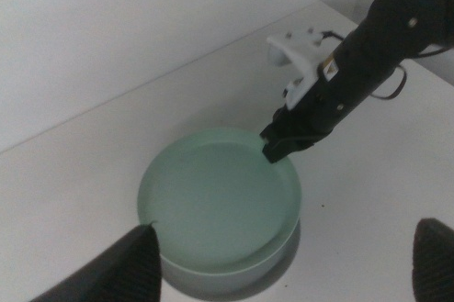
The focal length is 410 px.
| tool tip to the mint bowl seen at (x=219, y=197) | 38.6 cm. |
